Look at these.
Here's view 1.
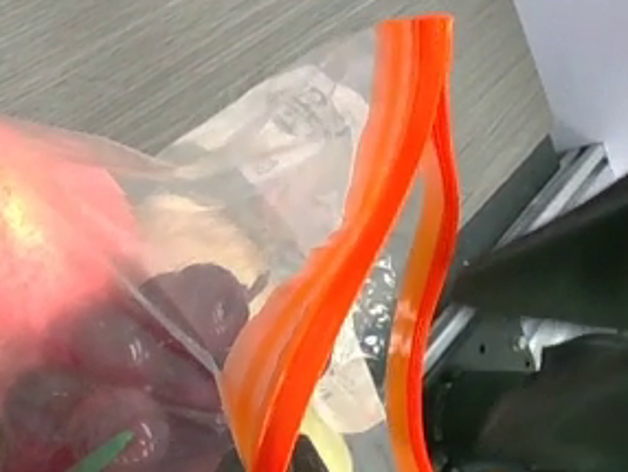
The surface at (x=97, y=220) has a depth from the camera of 20.2 cm.
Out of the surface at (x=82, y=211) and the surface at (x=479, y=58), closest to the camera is the surface at (x=82, y=211).
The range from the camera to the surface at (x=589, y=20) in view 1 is 67.1 cm.
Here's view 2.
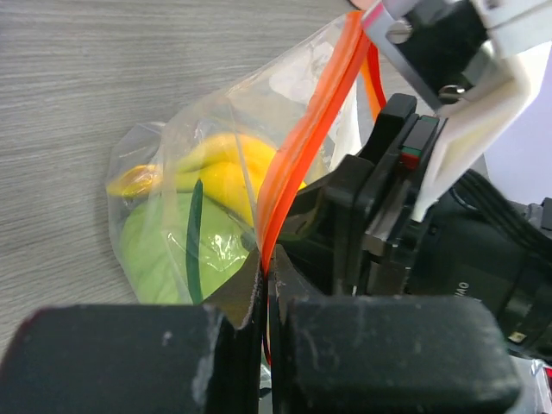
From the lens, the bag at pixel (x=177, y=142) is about 28.9 cm away.
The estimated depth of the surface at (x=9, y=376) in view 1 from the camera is 18.6 cm.
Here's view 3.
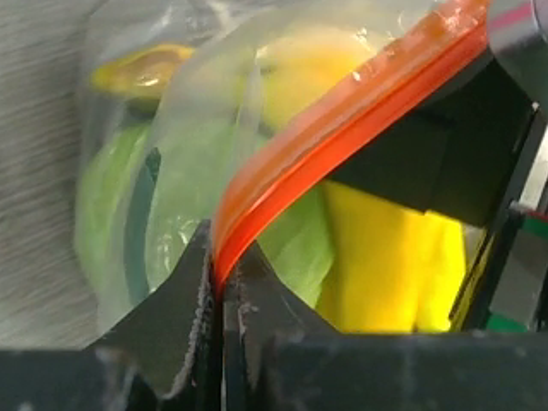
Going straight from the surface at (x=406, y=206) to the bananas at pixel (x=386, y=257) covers 3.1 cm.
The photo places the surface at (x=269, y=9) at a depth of 33.1 cm.
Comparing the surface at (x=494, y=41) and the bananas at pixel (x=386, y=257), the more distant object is the bananas at pixel (x=386, y=257).
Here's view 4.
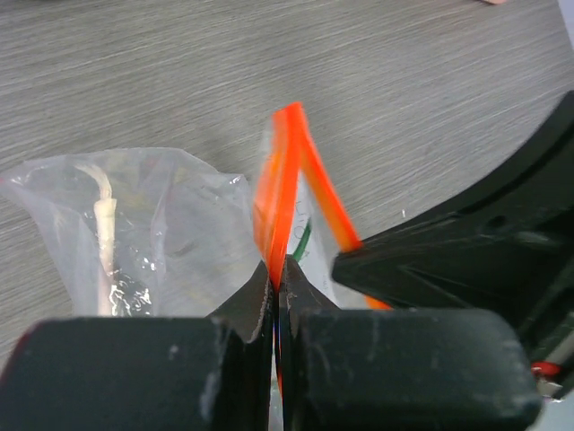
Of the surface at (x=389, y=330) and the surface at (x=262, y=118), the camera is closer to the surface at (x=389, y=330).
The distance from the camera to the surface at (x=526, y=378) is 3.1 cm.
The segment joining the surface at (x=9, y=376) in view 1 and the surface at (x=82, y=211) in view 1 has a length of 4.1 cm.
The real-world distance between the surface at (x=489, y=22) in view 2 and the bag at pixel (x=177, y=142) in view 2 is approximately 25.2 cm.
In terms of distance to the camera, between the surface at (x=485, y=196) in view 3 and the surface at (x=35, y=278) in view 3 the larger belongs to the surface at (x=35, y=278) in view 3.
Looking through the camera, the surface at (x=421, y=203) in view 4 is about 38.9 cm away.
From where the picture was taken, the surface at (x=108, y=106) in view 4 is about 29.3 cm away.
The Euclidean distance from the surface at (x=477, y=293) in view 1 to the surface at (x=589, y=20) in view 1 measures 51.0 cm.
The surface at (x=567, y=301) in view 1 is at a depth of 22.2 cm.
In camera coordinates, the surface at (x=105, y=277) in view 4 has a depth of 28.0 cm.
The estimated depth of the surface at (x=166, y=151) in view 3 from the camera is 23.2 cm.
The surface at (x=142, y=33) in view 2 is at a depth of 29.5 cm.
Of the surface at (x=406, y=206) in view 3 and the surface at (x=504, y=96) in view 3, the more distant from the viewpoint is the surface at (x=406, y=206) in view 3.
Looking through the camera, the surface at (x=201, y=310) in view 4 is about 30.3 cm away.
